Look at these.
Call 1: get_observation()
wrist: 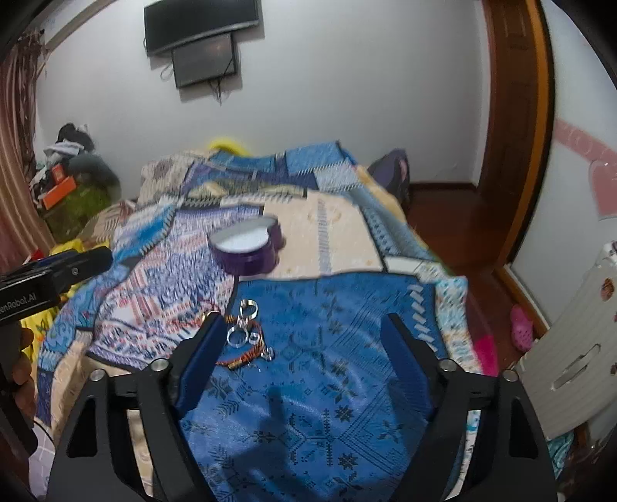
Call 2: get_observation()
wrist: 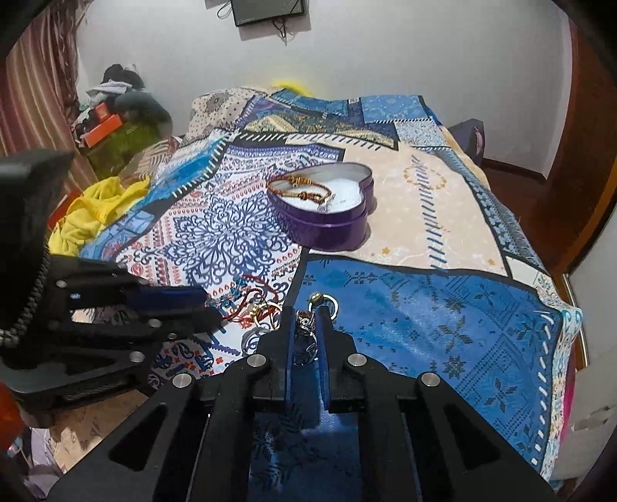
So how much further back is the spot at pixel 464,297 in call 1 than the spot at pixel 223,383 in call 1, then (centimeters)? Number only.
4.3
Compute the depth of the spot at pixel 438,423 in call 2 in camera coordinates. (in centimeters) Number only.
4.5
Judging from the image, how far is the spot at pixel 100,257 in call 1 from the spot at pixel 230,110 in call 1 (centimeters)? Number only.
149.3
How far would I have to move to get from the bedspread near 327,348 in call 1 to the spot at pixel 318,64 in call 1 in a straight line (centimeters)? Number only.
156.8
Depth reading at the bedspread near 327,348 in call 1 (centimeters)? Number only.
18.4
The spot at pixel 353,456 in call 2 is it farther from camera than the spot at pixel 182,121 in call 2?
No
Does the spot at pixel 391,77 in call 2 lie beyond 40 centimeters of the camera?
Yes
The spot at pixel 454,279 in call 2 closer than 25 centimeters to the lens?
Yes
